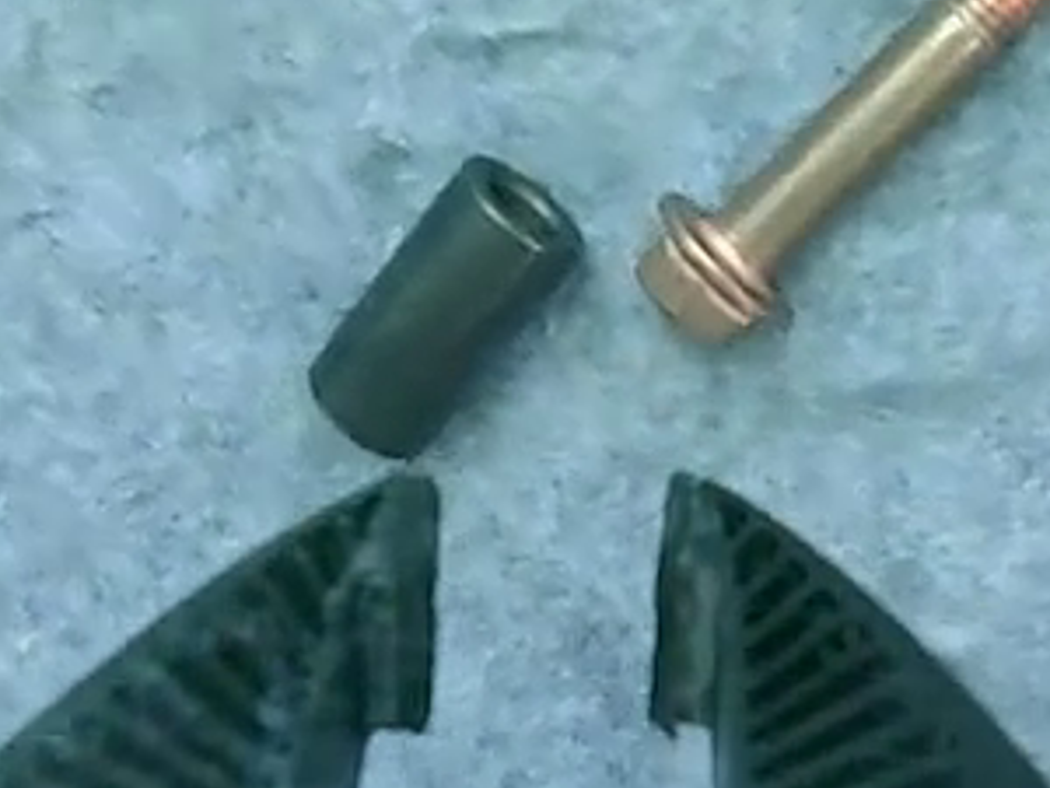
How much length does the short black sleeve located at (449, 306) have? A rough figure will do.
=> In real life, the short black sleeve located at (449, 306) is about 4 cm long.
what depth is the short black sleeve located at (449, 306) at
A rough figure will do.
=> The distance from the camera to the short black sleeve located at (449, 306) is 18 cm.
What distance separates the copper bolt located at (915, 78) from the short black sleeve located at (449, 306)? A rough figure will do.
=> As the crow flies, the copper bolt located at (915, 78) to the short black sleeve located at (449, 306) is 6 cm.
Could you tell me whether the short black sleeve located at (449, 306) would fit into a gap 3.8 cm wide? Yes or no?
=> yes
